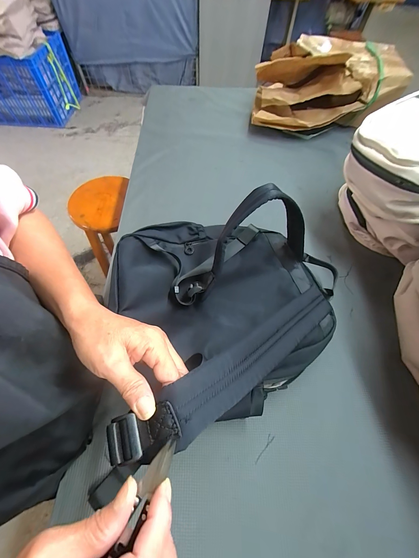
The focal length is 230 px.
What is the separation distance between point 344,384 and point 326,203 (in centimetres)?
43.4

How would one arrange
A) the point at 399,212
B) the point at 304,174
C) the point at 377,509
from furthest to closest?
the point at 304,174
the point at 399,212
the point at 377,509

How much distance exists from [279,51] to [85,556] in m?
1.045

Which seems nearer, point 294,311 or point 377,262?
point 294,311

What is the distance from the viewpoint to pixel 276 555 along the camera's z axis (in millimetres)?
290

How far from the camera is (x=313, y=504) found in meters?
0.314

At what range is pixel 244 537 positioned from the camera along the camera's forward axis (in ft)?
0.984

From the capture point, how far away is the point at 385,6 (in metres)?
1.700

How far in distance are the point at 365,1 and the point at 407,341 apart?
2627 mm

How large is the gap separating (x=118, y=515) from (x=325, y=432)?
1.118ft

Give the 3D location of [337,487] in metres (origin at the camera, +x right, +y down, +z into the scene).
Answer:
(0.178, 0.289, 0.326)

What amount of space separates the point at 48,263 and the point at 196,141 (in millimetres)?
706

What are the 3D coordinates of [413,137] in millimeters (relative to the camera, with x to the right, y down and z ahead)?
(366, -255, 416)

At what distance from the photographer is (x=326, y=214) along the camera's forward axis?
0.584 m

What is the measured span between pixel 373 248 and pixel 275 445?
46.2 centimetres

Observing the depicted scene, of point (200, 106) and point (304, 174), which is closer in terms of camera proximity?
point (304, 174)

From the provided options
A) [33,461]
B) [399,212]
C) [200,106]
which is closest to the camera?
[33,461]

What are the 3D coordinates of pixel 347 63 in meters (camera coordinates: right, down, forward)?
(0.395, -0.619, 0.658)

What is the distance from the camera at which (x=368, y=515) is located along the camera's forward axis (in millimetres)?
309

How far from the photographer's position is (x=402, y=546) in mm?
296

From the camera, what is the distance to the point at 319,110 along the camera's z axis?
763 millimetres

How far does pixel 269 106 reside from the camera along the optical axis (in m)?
0.781

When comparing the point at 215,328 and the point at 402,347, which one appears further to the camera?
the point at 402,347
